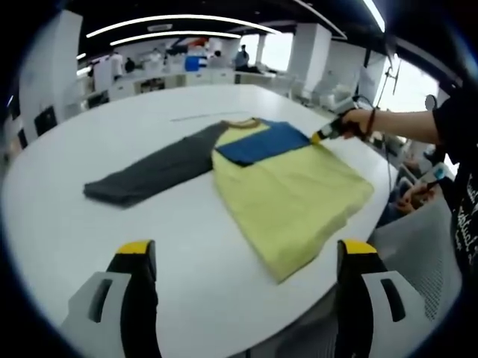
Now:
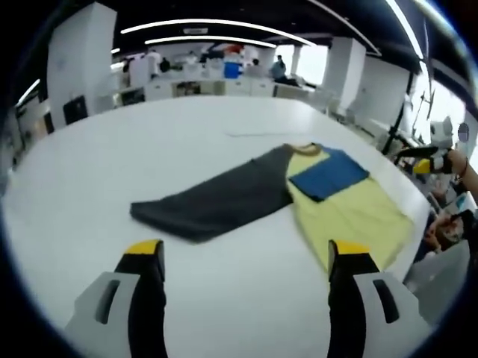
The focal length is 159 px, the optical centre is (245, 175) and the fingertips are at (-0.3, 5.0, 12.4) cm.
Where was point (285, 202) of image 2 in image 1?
[207, 168]
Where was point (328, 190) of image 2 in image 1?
[259, 156]
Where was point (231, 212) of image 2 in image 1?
[158, 179]
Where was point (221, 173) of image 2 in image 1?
[156, 151]
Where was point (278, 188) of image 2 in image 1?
[202, 157]
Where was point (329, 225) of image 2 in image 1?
[256, 188]
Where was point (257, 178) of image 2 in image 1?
[185, 151]
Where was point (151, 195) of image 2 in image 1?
[100, 176]
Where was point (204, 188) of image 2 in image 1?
[140, 164]
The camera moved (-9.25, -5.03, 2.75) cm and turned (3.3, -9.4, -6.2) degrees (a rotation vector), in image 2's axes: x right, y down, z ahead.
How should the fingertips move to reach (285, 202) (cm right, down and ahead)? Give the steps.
Match in image 1: (207, 168)
Lens distortion: small
Without the rotation = (207, 168) rotated by (-3.3, 9.4, 6.2) degrees = (234, 175)
Shift in x = 234 - 285 = -51 px
Pixels from centre = 234 - 245 = -11 px
Depth = (focal length * move right - pixels from centre * move ahead) / shift = (159 * (-9.25) - (-11) * 2.75) / (-51) = (-1470.75 - (-30.25)) / (-51) = -1440.5 / (-51) = 28.2 cm
Right of the camera ~ 7.4 cm
Down from the camera ~ 4.9 cm
From the fingertips = (right, down, depth) - fingertips = (7.4, 4.9, 28.2) - (-0.3, 5.0, 12.4) = (7.7, -0.1, 15.8) cm
Between the fingers? no
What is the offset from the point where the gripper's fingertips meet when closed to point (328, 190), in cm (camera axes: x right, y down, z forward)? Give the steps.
Match in image 1: (259, 156)
Lens distortion: too large to triangulate
Depth ~ 31.6 cm
Right of the camera ~ 18.5 cm
Down from the camera ~ 3.3 cm
From the fingertips = (right, down, depth) - fingertips = (18.5, 3.3, 31.6) - (-0.3, 5.0, 12.4) = (18.8, -1.7, 19.2) cm
Between the fingers? no
